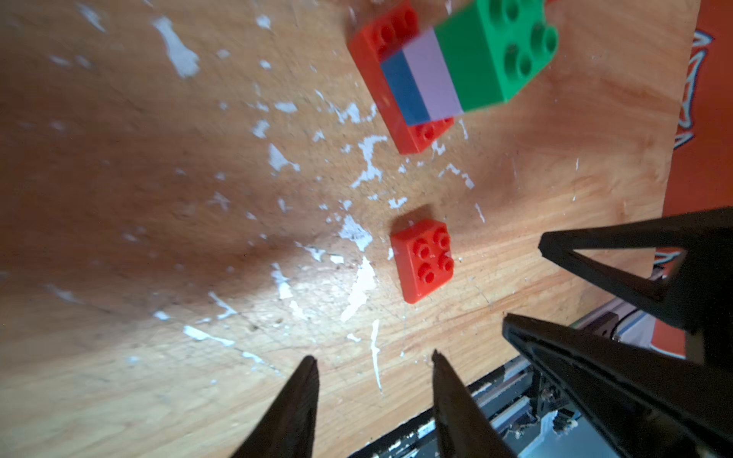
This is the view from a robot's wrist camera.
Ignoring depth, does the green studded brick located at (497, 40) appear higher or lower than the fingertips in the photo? Higher.
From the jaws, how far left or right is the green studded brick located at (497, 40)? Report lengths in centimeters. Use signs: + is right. +4
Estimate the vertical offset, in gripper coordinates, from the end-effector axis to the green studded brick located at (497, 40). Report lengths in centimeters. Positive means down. -10
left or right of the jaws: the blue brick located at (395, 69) right
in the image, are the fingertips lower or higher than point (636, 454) Higher.
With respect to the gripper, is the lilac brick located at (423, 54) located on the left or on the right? right
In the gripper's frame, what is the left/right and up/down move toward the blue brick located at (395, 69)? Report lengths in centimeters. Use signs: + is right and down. [+1, -9]
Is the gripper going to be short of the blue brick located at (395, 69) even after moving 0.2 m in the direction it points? No.
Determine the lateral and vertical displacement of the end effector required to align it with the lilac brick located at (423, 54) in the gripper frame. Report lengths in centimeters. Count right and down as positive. [+2, -10]
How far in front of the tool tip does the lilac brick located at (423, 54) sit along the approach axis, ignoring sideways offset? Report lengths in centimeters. 6
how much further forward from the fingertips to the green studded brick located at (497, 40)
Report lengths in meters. 0.04
